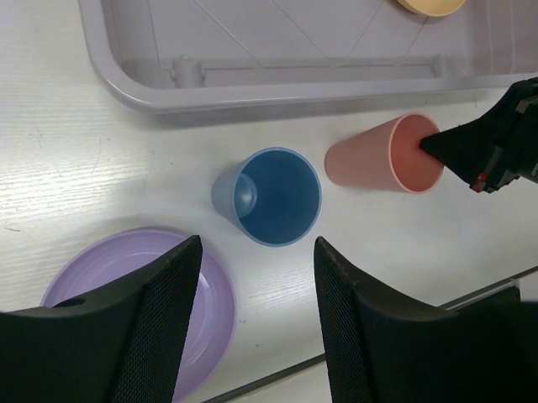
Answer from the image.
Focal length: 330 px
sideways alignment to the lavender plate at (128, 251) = 144 millimeters to the left.
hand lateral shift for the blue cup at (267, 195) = 3 millimeters to the right.
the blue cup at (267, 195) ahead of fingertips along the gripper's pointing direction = 178 millimeters.
